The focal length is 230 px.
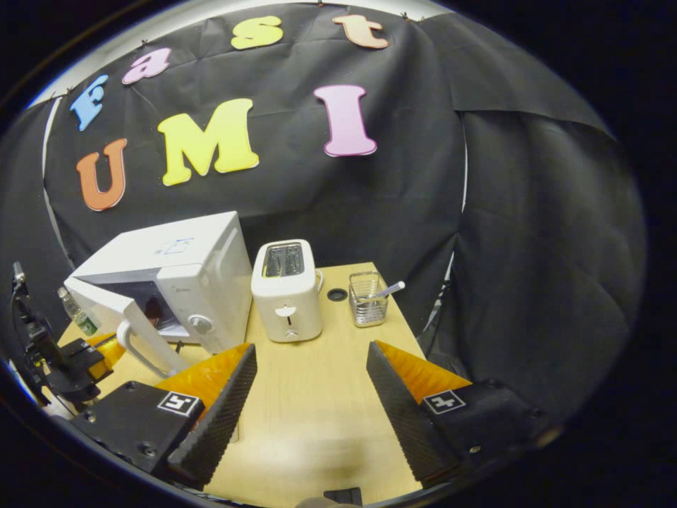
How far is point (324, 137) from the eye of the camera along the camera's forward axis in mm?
618

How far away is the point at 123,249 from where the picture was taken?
0.352m

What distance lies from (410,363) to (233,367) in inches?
3.91

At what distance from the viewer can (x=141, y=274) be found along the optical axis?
0.906ft

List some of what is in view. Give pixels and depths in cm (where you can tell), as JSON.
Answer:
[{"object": "white toaster", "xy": [286, 293], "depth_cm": 37.3}, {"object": "microwave", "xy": [180, 257], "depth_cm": 30.6}, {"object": "wire holder", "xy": [367, 298]}, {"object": "door", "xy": [111, 310]}, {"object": "wooden table", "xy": [314, 402], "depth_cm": 30.6}]

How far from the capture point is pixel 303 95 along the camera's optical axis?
546 mm

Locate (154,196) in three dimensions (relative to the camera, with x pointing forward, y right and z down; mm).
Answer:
(566, -628, -239)

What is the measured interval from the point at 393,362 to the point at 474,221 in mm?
783

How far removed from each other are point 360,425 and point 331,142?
0.792 meters

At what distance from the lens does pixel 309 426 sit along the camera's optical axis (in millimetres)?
259

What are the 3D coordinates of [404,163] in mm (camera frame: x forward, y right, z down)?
(679, 232, -342)

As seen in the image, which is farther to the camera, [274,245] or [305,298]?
[274,245]

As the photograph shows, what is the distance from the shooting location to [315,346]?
0.430 metres

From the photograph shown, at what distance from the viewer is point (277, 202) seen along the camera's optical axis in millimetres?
685

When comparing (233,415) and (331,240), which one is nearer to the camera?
(233,415)

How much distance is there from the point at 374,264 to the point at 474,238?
1.329 feet

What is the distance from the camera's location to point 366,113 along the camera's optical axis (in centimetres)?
58.7

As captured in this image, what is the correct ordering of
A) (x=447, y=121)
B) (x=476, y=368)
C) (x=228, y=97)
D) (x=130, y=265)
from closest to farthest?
(x=130, y=265) < (x=228, y=97) < (x=447, y=121) < (x=476, y=368)
